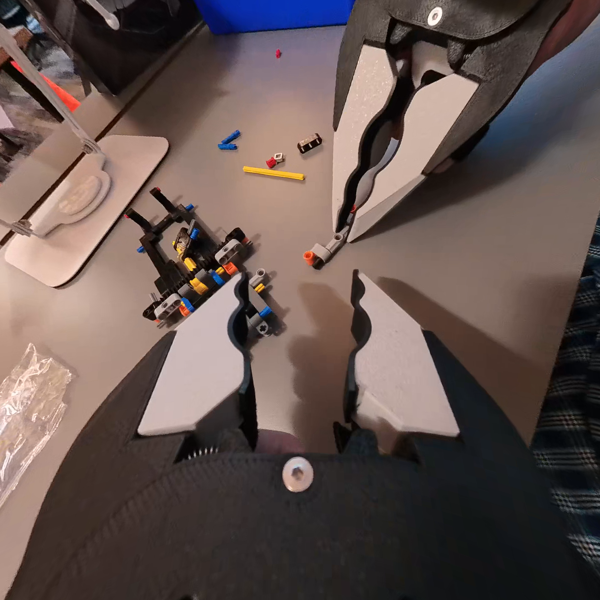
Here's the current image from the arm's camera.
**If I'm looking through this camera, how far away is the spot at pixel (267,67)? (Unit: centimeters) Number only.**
33.1

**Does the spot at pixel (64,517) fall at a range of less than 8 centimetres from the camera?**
Yes

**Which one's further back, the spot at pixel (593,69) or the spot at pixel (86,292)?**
spot at pixel (86,292)

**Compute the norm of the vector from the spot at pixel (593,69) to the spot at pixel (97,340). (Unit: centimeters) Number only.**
45.5

